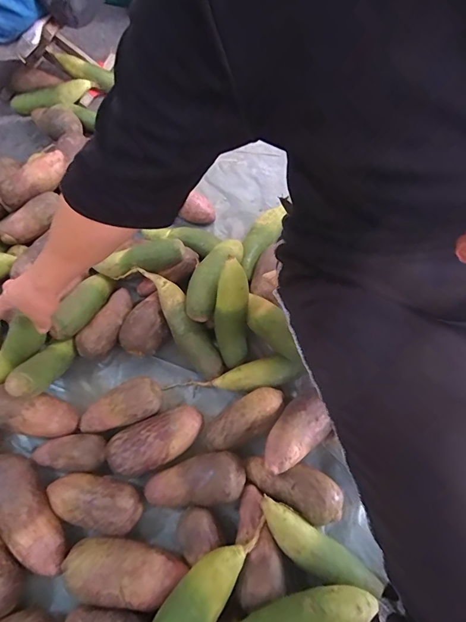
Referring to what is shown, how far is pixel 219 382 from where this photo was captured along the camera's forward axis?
25.39 inches

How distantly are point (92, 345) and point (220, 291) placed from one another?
0.241 metres

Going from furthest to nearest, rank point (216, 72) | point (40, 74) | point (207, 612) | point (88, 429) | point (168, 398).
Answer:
point (40, 74)
point (168, 398)
point (88, 429)
point (207, 612)
point (216, 72)

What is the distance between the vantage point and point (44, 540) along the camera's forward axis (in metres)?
0.526

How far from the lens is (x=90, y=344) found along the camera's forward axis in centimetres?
65.6

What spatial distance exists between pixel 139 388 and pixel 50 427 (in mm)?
152

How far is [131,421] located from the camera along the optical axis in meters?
0.608

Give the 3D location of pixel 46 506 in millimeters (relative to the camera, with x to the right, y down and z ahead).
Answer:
(-265, 278, 547)

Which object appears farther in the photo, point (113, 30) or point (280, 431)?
point (113, 30)

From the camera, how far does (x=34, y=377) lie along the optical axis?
1.871 feet

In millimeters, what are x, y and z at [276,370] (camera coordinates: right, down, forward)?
(71, 99, 637)

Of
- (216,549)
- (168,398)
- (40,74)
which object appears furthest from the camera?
(40,74)

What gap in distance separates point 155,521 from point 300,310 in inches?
16.19

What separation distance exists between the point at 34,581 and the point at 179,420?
0.295m

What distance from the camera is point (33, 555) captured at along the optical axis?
0.518m

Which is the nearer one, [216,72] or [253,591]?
[216,72]

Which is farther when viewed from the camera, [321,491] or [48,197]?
[48,197]

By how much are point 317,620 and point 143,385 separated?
37.8cm

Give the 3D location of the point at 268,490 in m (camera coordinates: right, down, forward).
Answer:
(0.052, 0.259, 0.554)

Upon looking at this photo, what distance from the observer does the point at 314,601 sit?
45.7 cm

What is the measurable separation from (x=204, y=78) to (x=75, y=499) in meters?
0.554

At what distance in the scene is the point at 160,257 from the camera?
687 millimetres

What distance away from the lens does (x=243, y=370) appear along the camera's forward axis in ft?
2.107
